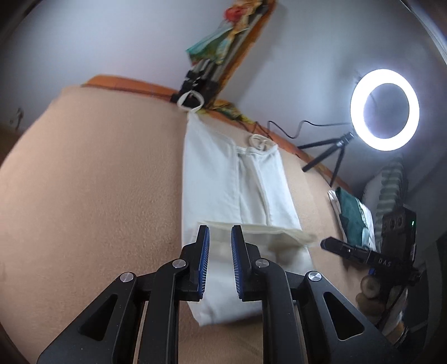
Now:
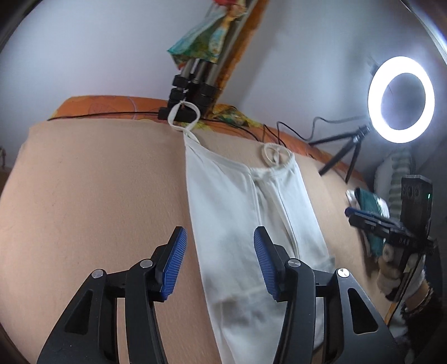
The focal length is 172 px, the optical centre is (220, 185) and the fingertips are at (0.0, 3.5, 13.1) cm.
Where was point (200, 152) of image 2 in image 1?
[198, 125]
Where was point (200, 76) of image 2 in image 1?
[208, 74]
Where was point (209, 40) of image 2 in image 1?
[217, 47]
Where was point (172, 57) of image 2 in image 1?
[188, 55]
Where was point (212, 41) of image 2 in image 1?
[219, 47]
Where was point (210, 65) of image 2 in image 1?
[216, 66]
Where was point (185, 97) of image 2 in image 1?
[194, 89]
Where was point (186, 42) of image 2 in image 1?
[201, 46]
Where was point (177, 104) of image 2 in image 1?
[187, 92]
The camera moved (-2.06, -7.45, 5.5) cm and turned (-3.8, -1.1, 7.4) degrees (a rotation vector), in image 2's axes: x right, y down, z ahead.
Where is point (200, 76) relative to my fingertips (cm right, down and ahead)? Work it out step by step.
Same point in image 1: (208, 74)
Lens distortion: too large to triangulate
Estimated depth ≈ 24.3 cm
Right of the camera ≈ -3.3 cm
Down from the camera ≈ -18.0 cm
Offset = (right, down, depth) − fingertips = (-3.3, -18.0, 24.3) − (0.0, 3.5, 13.1) = (-3.3, -21.5, 11.2) cm
Would the fingertips close on that exact spot? no
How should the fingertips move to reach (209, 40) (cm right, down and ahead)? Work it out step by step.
Same point in image 1: (217, 47)
Lens distortion: too large to triangulate
Estimated depth ≈ 18.1 cm
Right of the camera ≈ -1.5 cm
Down from the camera ≈ -20.7 cm
Offset = (right, down, depth) − fingertips = (-1.5, -20.7, 18.1) − (0.0, 3.5, 13.1) = (-1.5, -24.2, 5.0) cm
Would the fingertips close on that exact spot? no
